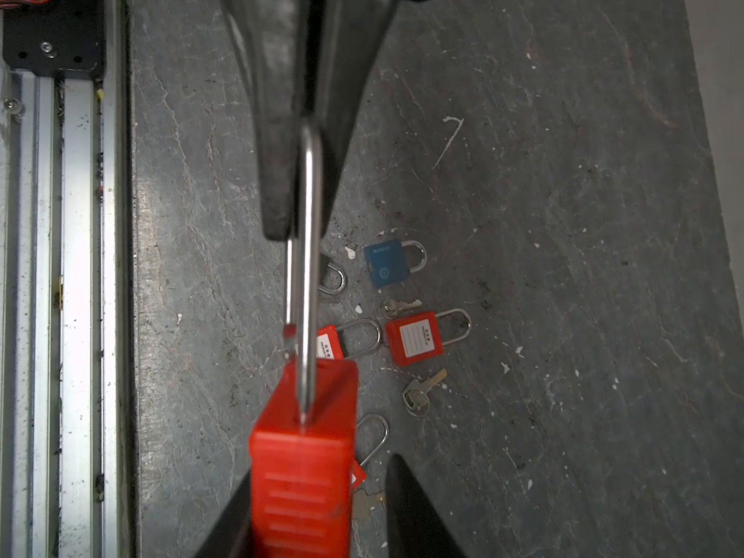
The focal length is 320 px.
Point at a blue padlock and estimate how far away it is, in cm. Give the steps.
Pixel: (387, 263)
Edge pixels: (391, 240), (402, 280)
Size in pixels = √((402 − 391)² + (280 − 240)²) = 41 px
Actual size ≈ 3.8 cm
Distance = focal length × actual size / size in pixels = 320 × 3.8 / 41 = 29.7 cm
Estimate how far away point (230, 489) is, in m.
0.27
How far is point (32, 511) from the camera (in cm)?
24.5
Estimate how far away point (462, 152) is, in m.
0.35
